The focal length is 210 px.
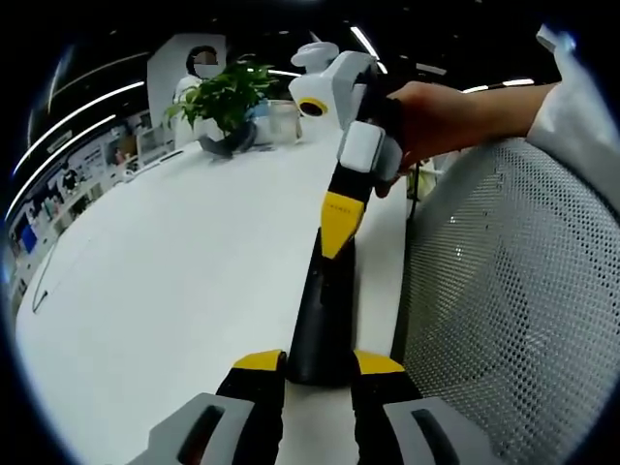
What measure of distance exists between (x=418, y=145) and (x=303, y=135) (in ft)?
2.072

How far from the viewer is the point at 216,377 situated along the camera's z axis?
11.0cm

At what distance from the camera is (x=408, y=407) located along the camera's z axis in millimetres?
49

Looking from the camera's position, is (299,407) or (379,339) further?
(379,339)

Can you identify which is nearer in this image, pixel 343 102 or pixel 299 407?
pixel 299 407

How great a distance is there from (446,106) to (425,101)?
0.062ft

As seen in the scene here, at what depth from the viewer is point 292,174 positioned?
1.191 ft

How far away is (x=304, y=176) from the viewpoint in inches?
13.93

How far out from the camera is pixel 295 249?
0.685 ft

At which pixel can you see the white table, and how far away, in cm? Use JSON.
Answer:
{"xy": [174, 252], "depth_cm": 20.7}

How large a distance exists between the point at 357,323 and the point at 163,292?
7.53 inches

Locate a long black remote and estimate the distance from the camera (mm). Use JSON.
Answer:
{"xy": [324, 310], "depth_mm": 135}

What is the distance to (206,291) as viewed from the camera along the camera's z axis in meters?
0.167

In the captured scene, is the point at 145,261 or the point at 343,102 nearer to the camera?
the point at 343,102

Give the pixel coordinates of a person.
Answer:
(201, 63)

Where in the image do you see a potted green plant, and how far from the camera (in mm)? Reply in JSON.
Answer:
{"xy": [225, 97], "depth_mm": 429}

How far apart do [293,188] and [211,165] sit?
316 millimetres

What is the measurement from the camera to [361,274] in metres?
0.182

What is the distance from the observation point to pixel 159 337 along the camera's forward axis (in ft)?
0.408

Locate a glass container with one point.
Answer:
[279,121]

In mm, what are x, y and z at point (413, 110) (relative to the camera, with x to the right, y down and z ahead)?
(75, -111, 126)

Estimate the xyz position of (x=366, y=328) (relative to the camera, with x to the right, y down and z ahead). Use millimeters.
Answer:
(34, 60, 142)
